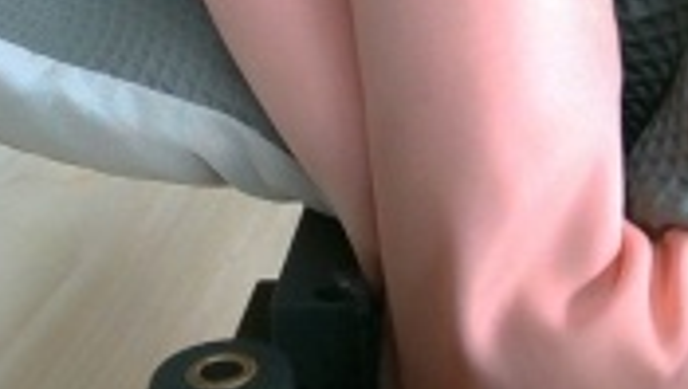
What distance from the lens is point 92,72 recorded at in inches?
3.52

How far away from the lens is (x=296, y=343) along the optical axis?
8.0 centimetres

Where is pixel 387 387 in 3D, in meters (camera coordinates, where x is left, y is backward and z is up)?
(-0.004, -0.084, -0.019)

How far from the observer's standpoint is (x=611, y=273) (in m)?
0.072

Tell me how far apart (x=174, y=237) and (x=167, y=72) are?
0.141 meters

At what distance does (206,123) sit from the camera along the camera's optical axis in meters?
0.090

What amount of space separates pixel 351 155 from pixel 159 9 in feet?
0.091

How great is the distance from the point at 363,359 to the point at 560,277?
0.066ft

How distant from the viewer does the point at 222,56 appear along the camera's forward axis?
9.2 centimetres

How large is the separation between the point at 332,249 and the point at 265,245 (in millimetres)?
149

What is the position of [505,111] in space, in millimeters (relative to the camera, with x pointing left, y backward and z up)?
(-14, -71, 7)

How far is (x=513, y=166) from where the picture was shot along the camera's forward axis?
72mm

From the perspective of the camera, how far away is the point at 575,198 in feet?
0.236

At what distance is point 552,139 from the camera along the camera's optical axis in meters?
0.072

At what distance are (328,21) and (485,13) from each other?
0.017m

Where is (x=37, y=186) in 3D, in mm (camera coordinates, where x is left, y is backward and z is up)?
(74, -218, 2)

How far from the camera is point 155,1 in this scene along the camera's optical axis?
9.3 cm
